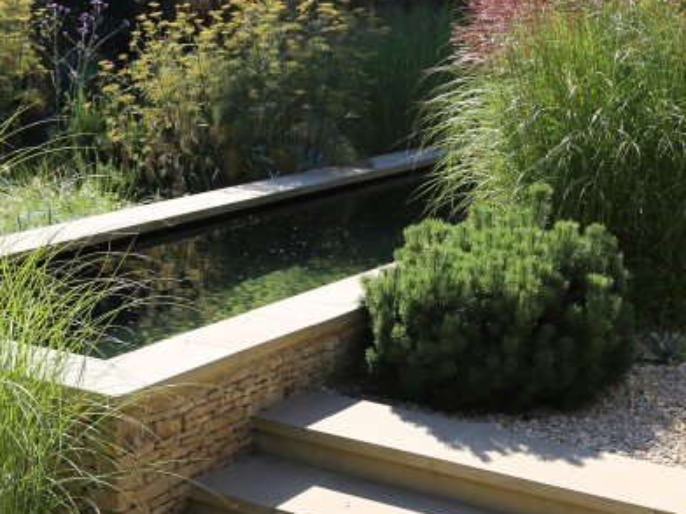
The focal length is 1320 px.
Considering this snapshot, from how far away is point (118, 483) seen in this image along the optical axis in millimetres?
4052

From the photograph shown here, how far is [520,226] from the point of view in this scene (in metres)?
5.29

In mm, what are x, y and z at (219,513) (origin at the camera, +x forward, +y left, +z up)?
(4373, 412, -856)

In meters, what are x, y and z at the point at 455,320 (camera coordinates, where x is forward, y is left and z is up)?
(4.83, -0.41, -0.23)

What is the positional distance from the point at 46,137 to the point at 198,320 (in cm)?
436

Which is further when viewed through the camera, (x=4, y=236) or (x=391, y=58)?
(x=391, y=58)

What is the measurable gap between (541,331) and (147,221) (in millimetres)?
2596

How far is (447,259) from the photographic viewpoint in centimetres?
508

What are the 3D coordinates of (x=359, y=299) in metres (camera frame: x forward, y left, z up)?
(5.29, -0.07, -0.17)

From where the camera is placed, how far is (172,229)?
281 inches

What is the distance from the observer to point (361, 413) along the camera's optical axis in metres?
4.76

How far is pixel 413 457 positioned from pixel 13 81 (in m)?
5.68

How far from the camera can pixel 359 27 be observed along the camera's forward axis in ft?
34.1

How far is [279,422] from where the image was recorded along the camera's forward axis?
465 centimetres

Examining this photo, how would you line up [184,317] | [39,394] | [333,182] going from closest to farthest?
[39,394], [184,317], [333,182]

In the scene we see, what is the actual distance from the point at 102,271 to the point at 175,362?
2043 millimetres

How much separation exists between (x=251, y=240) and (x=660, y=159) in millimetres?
2390

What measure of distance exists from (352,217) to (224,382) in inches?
136

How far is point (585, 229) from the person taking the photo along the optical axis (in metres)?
5.53

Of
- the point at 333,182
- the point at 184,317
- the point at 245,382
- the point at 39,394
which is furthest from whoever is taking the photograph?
the point at 333,182

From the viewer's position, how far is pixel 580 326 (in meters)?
4.91

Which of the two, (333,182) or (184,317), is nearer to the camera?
(184,317)

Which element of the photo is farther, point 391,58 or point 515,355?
point 391,58
